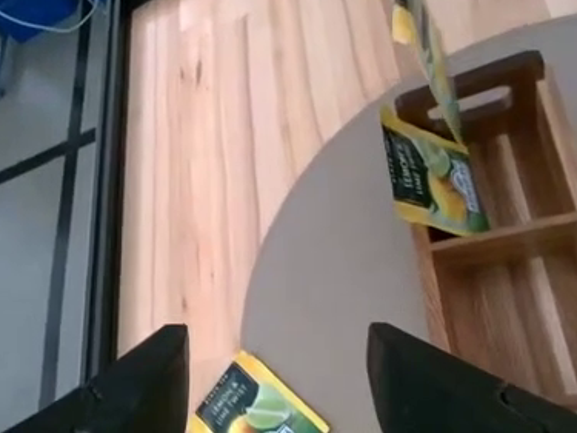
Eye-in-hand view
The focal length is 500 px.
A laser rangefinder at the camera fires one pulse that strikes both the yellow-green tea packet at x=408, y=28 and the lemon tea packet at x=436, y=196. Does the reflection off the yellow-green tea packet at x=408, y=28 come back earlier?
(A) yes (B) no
(A) yes
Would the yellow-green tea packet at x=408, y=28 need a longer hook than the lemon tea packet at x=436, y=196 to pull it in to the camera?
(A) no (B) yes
(A) no
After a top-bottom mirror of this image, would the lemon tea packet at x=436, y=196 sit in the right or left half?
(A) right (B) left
(A) right
